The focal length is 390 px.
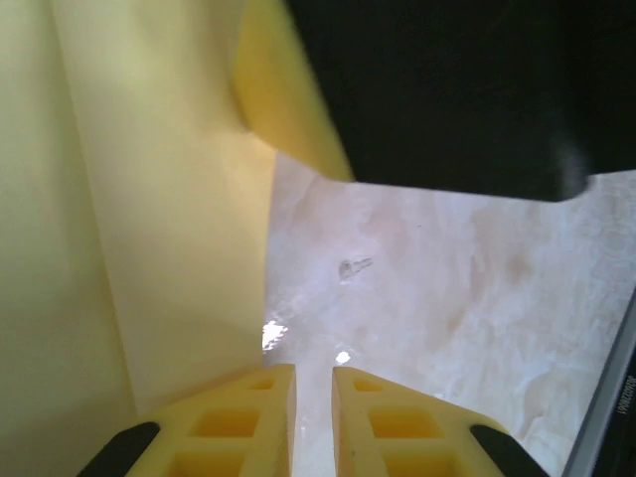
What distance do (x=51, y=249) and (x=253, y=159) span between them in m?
0.05

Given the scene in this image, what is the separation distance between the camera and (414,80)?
4.4 centimetres

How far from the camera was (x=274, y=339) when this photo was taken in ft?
0.34

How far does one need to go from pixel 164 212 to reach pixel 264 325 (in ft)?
0.12

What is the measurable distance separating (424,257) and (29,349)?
11.9 centimetres

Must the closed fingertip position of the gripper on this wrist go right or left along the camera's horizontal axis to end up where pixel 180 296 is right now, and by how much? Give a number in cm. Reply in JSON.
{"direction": "left", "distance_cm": 3.0}

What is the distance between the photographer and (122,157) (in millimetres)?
77

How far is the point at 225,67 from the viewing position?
8.7 centimetres

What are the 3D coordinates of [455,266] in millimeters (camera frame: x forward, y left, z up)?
(157, -58, -10)

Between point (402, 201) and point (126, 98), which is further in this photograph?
point (402, 201)

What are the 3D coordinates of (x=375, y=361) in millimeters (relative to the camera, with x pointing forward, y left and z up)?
(127, -21, -39)

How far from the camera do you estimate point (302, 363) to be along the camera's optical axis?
108mm

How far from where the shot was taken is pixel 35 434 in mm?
69

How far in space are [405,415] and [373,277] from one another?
2.28 inches

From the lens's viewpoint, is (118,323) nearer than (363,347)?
Yes

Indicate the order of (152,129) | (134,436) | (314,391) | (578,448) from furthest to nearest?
(578,448)
(314,391)
(152,129)
(134,436)

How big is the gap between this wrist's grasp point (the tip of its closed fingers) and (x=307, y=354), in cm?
1.6

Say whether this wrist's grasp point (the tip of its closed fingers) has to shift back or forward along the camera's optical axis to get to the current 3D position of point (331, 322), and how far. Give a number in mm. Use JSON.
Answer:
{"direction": "forward", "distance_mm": 21}

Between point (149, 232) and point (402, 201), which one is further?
point (402, 201)

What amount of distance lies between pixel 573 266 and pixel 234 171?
24.5 cm

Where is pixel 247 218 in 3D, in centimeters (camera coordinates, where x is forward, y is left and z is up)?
(9.6, 1.6, 0.6)

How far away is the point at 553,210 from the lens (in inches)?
8.74

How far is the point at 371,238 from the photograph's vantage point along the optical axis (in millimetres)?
125

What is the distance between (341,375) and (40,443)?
58 millimetres

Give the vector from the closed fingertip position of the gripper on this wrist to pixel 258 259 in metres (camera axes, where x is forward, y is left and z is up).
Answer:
(0.005, 0.014, 0.030)

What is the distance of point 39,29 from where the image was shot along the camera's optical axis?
0.07 meters

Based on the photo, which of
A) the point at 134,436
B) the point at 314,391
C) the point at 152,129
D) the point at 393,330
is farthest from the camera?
the point at 393,330
